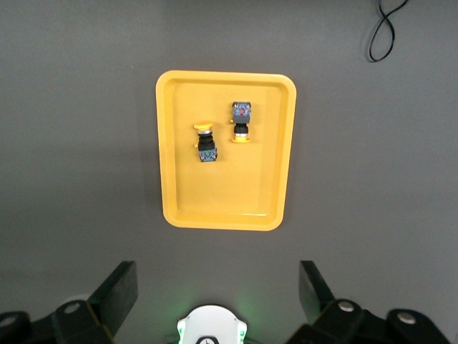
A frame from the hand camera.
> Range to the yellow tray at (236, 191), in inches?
24.4
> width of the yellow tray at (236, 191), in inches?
10.4
